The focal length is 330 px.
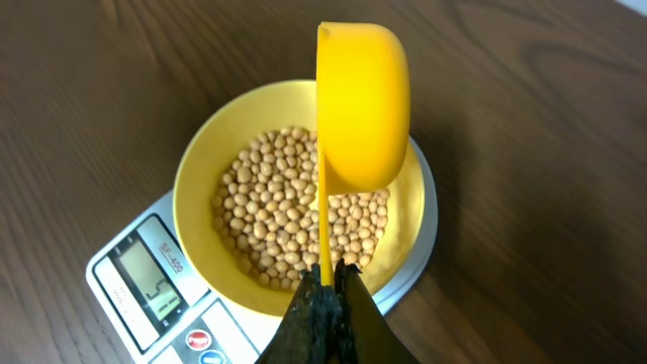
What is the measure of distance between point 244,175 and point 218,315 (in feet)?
0.278

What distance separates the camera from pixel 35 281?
8.88 inches

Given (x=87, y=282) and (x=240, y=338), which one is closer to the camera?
(x=240, y=338)

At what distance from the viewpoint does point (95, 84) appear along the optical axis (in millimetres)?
286

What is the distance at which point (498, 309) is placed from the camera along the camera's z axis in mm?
209

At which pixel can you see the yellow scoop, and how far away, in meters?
(364, 106), 0.104 meters

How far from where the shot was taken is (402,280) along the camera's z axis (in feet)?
0.603

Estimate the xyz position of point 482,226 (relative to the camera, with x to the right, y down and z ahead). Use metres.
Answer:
(0.114, 0.033, 0.229)

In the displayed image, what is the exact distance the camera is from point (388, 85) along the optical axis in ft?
0.344

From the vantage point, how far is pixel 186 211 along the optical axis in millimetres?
162

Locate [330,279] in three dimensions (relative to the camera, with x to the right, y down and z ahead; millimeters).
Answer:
(2, 25, 83)

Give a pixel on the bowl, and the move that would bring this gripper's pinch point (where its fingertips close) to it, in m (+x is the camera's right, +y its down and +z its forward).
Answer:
[197,187], offset (-0.064, -0.031, 0.076)

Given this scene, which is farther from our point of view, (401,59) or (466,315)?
(466,315)

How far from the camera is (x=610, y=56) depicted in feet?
0.916

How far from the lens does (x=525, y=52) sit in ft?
0.931

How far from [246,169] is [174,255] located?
75mm

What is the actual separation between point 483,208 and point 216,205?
0.597ft

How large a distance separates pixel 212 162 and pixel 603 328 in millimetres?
258

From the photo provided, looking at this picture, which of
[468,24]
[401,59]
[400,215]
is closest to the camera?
[401,59]
